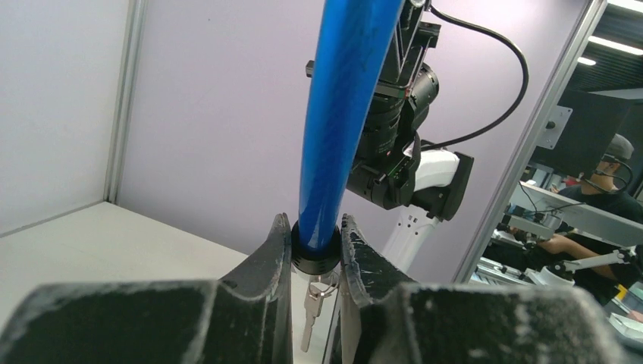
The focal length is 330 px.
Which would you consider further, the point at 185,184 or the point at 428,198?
the point at 185,184

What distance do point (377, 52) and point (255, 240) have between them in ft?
3.012

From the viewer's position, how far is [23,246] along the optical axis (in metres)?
0.666

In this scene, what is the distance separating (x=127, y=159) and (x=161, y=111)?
183 millimetres

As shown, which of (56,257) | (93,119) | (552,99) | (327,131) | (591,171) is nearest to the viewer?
(327,131)

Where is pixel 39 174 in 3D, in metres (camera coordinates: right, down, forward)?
(-0.645, -0.021, 0.734)

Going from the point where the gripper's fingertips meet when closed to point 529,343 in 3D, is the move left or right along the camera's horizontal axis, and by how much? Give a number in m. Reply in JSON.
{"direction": "right", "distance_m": 0.021}

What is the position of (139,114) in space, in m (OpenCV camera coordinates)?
(-0.516, -0.192, 0.911)

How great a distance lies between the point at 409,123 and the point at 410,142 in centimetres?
2.9

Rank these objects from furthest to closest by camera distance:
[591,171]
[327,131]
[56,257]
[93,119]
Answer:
[591,171]
[93,119]
[56,257]
[327,131]

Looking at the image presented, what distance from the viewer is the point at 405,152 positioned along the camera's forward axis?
14.22 inches

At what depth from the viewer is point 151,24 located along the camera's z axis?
852 millimetres

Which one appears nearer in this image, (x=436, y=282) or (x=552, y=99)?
(x=552, y=99)

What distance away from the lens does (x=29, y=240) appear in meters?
0.690

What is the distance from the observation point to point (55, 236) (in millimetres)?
726

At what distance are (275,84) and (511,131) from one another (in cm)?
60.2

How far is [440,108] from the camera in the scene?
0.802m

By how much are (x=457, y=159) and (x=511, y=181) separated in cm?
39.0

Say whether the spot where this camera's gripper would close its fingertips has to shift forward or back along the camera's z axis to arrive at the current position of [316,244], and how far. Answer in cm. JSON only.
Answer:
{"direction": "back", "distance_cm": 4.2}

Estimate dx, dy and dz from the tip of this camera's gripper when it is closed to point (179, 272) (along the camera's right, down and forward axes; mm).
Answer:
(-325, 186, 587)

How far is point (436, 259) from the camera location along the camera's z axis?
89.0 cm

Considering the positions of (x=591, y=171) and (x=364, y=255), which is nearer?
(x=364, y=255)

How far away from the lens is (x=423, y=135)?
0.821m

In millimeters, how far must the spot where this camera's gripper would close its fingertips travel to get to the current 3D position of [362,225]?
756

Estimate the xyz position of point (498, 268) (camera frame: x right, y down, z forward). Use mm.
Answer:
(723, 353, 1333)

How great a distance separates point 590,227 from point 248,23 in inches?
43.52

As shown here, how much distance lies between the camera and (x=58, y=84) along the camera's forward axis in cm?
70.6
